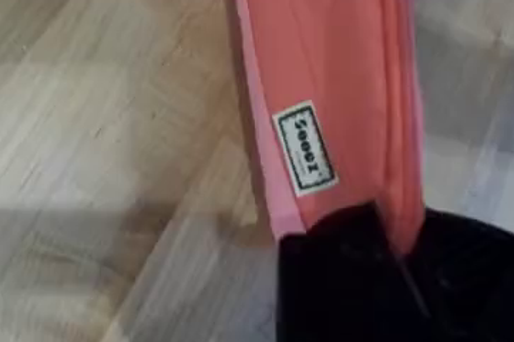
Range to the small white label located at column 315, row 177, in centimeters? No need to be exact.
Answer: approximately 20 cm
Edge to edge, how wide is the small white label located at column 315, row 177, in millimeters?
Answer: approximately 15 mm
